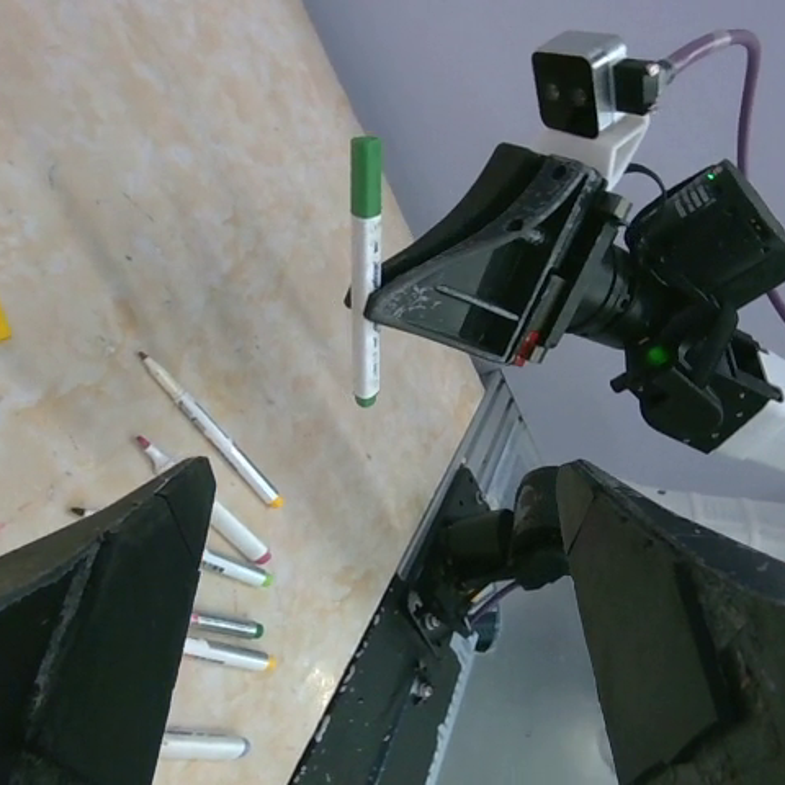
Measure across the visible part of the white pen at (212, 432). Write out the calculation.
True size ≈ 13.2 cm
Edge pixels: (139, 352), (279, 505)
Size in the image = √((279 - 139)² + (505 - 352)²) = 207 px
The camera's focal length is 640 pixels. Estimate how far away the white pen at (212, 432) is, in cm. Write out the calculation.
Distance from the camera = focal length · true size / size in the image = 640 · 13.2 / 207 = 40.8 cm
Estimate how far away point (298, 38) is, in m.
0.633
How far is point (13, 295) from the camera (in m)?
0.313
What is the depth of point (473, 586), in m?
0.562
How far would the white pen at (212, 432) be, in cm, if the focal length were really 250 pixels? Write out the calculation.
Distance from the camera = focal length · true size / size in the image = 250 · 13.2 / 207 = 15.9 cm
